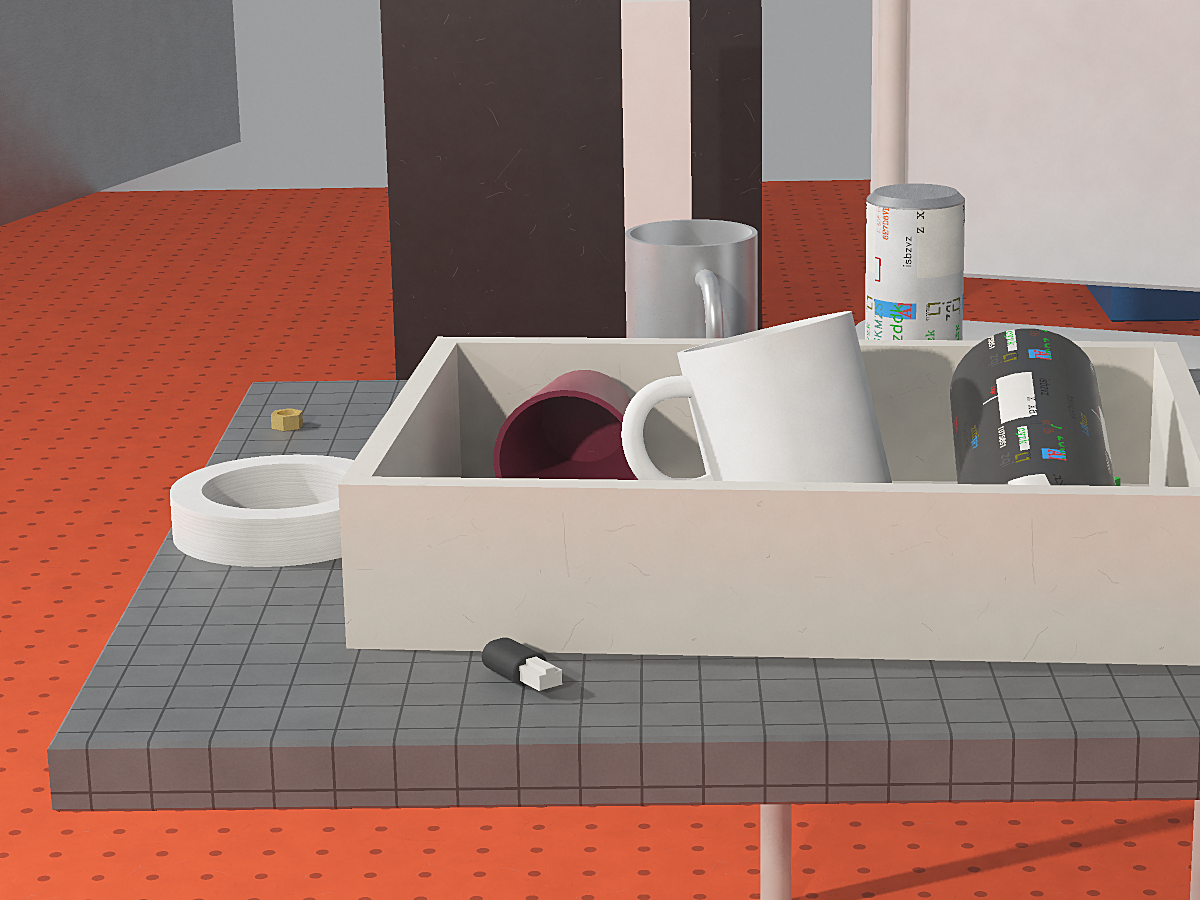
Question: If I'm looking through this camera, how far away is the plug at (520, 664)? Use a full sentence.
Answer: From the viewpoint of this photo, the plug at (520, 664) is 42.9 inches away.

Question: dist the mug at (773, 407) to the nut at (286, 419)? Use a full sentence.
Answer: Taking depth into account, the mug at (773, 407) and the nut at (286, 419) are 15.4 inches apart.

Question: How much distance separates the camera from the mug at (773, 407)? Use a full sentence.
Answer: From the lens, the mug at (773, 407) is about 46.2 inches away.

